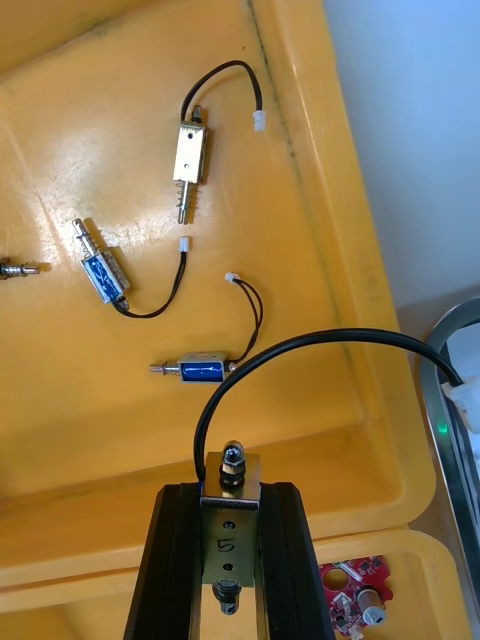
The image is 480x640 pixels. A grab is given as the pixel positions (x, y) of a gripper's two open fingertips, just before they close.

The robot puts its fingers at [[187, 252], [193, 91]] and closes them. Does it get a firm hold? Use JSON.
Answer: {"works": false, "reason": "blocked"}

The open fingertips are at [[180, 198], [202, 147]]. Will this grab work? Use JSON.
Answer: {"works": false, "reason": "too_narrow"}

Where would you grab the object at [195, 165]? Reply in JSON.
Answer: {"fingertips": [[160, 171], [223, 180]]}

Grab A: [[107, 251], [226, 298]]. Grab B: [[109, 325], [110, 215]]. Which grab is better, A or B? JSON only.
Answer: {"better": "B", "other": "finger_hits_object"}

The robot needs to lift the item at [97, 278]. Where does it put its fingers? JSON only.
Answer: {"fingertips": [[69, 251], [187, 292]]}

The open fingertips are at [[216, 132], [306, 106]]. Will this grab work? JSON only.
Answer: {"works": true}

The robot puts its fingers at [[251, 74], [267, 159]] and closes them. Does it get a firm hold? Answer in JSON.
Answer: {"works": true}

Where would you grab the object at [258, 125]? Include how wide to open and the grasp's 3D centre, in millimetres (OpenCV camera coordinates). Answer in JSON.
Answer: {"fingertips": [[234, 124], [286, 111]], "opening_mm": 28, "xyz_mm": [16, -100, 204]}

